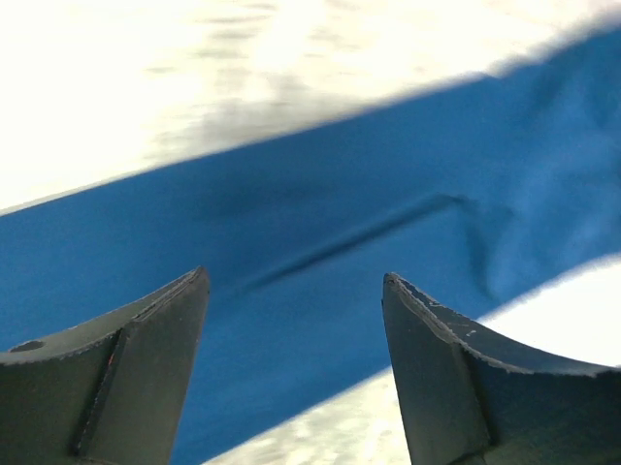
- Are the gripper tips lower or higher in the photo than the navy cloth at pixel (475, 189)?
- lower
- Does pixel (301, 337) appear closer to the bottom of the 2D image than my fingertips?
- yes
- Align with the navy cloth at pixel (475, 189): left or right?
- right
